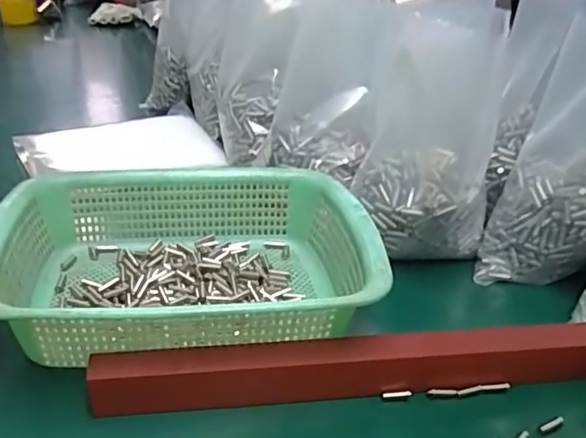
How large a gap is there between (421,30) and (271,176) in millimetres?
177

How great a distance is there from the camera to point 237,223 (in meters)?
0.557

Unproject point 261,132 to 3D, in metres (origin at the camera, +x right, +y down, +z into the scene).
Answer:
(-0.043, -0.101, 0.706)

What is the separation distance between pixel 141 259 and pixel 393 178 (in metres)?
0.248

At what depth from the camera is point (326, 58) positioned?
602 mm

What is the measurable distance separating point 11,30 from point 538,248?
1.336 metres

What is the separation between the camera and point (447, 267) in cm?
56.9

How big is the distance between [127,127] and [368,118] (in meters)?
0.346

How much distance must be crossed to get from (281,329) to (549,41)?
37.9 centimetres

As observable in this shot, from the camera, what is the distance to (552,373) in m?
0.426

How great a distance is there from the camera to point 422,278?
1.825 feet

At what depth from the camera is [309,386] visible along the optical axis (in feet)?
1.251

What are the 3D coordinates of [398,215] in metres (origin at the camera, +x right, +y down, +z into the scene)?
(0.095, 0.001, 0.528)

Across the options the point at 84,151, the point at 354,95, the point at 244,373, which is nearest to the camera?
the point at 244,373

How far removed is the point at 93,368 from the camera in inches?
13.66

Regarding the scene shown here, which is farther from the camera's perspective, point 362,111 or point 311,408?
point 362,111

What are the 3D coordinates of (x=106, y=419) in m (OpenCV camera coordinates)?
(-0.129, 0.139, 0.354)

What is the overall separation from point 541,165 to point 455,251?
10.5cm

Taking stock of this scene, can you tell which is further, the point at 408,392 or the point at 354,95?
the point at 354,95

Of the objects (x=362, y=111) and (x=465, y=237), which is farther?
(x=362, y=111)

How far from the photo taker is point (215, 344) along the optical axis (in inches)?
14.92

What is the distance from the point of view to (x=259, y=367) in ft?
1.198

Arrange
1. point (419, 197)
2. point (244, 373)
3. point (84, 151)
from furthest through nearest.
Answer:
point (84, 151) > point (419, 197) > point (244, 373)
